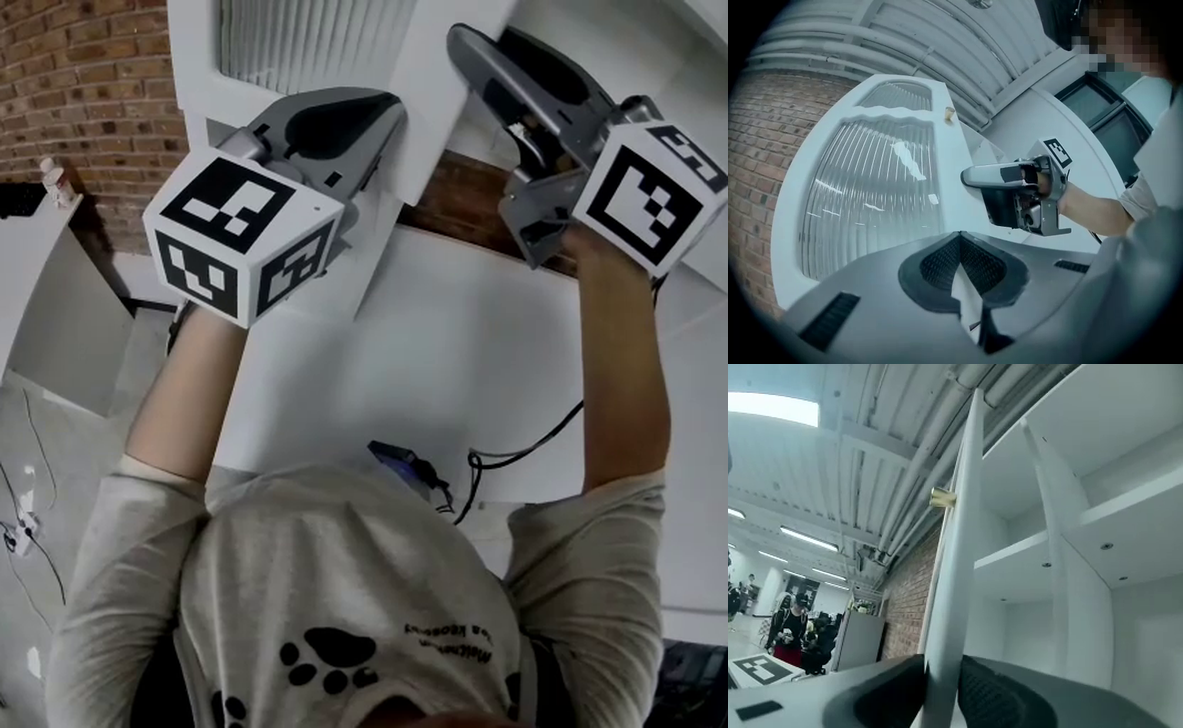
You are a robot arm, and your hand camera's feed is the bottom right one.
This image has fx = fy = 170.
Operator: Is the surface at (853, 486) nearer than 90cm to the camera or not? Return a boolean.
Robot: False
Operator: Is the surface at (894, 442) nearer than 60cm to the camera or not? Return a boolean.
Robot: False
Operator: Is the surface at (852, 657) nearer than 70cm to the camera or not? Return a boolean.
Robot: False
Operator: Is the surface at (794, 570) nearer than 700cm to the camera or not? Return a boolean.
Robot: True
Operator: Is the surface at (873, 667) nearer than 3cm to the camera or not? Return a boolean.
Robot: False
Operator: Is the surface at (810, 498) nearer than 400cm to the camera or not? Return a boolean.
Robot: True
